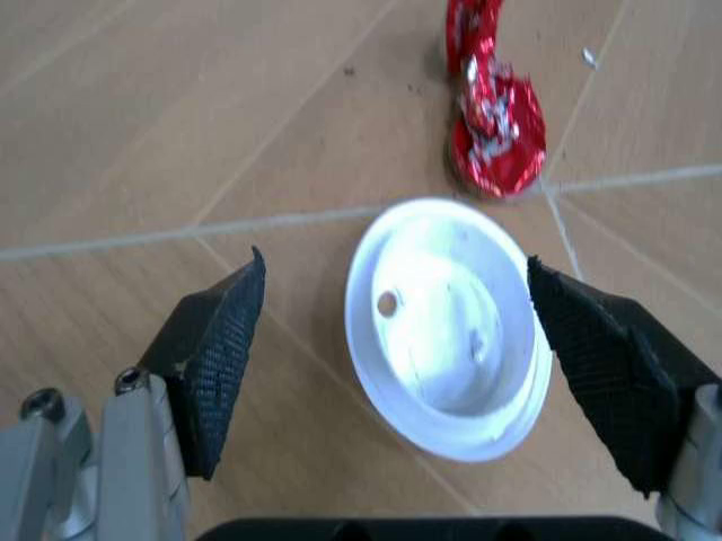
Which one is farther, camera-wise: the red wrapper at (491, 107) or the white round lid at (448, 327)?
The red wrapper.

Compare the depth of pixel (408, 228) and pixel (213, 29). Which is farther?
Pixel (213, 29).

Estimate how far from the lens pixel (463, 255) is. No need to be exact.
8 in.

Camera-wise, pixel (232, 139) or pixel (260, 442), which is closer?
Pixel (260, 442).

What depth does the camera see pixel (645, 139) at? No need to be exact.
10 in.

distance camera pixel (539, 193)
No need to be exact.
9 in.

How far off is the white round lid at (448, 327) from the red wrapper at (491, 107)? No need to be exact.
4 in.

